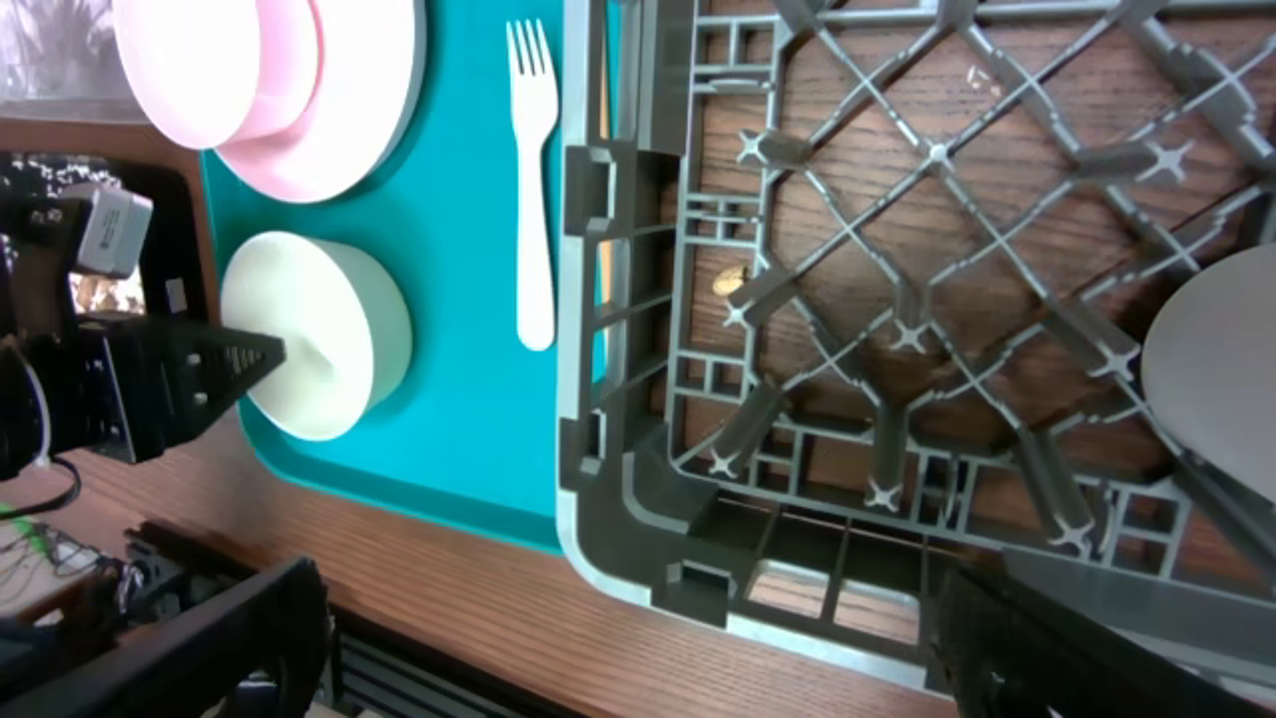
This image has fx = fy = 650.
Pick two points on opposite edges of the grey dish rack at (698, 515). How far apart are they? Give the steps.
Real size ≈ 17.2 cm
Edges: (561, 346), (1139, 346)
Size in the image = 1139 − 561 = 578 px
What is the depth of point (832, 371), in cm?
28.6
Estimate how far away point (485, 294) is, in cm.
35.8
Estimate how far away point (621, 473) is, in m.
0.273
